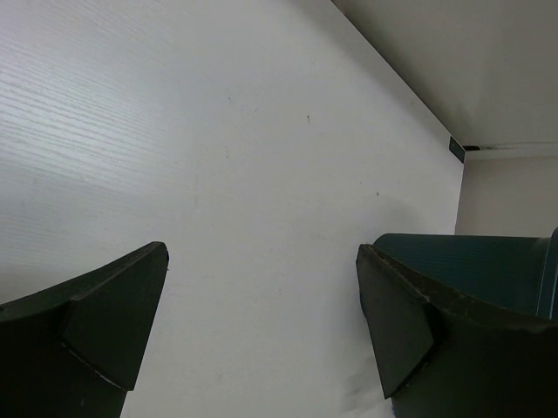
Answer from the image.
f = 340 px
<question>Less than 20 cm from the camera: is that where pixel <246, 328> is?
a: No
b: Yes</question>
<answer>a</answer>
<question>How far from the camera would you say pixel <330, 72> is?
a: 91.6 cm
b: 46.6 cm</question>
<answer>b</answer>
<question>What's the spatial distance between pixel <180, 335> and pixel <464, 278>?
a: 35.2 cm
b: 58.1 cm</question>
<answer>a</answer>
<question>Give me the difference in range between pixel <464, 278> and pixel <94, 163>, the first being farther.
a: 16.5 cm
b: 7.6 cm
c: 3.5 cm
d: 1.6 cm</question>
<answer>a</answer>
<question>For this photo, is pixel <254, 279> or pixel <472, 29> closer to the camera?
a: pixel <254, 279>
b: pixel <472, 29></question>
<answer>a</answer>
<question>What is the distance between the camera and pixel <180, 335>?
a: 65.1 cm
b: 33.2 cm</question>
<answer>b</answer>
